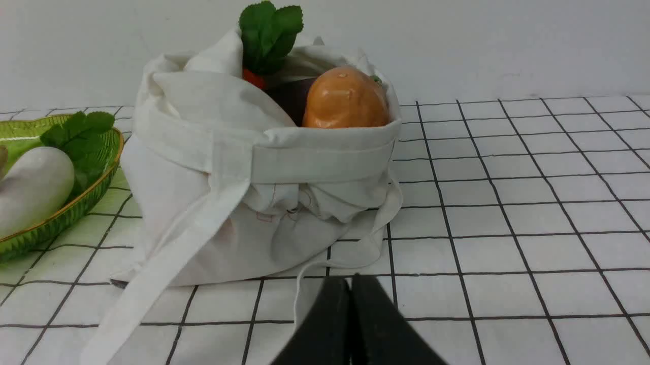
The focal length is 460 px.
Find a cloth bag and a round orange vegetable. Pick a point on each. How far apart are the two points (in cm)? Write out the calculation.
Cloth bag: at (262, 216), depth ≈ 30.3 cm
Round orange vegetable: at (346, 97), depth ≈ 30.0 cm
Offset across the image ≈ 9.6 cm
Depth offset = 30.3 - 30.0 = 0.3 cm
Total distance = sqrt(offset across the image^2 + depth offset^2) = sqrt(9.6^2 + 0.3^2) = 9.6 cm
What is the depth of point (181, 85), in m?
0.274
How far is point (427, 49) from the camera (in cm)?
55.4
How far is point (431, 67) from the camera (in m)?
0.568
